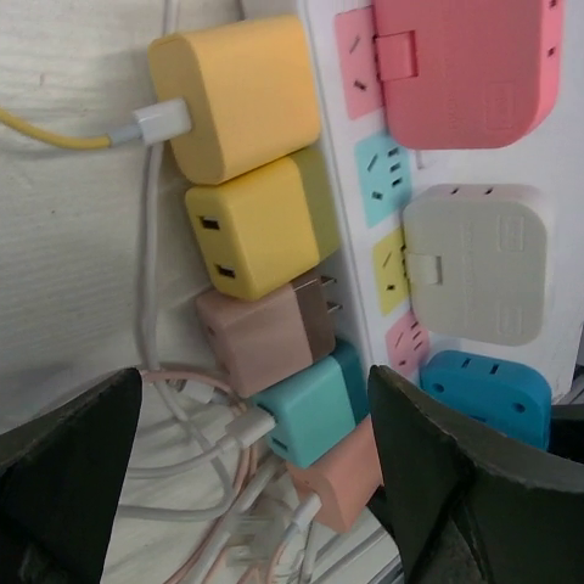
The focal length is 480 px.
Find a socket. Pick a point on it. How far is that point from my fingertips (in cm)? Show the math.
Where the fingertips would meet: pixel (255, 374), depth ≈ 14.8 cm
Socket: pixel (383, 158), depth ≈ 18.5 cm
Forward = object depth − fingertip depth = 18.5 − 14.8 = 3.7 cm
Right of the fingertips ≈ 4.8 cm
Down from the fingertips ≈ -7.8 cm
Distance = √(forward² + right² + down²) = √(3.7² + 4.8² + (-7.8)²) = 9.9 cm
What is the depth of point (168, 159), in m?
0.16
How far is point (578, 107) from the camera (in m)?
0.38
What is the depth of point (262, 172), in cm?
15.7
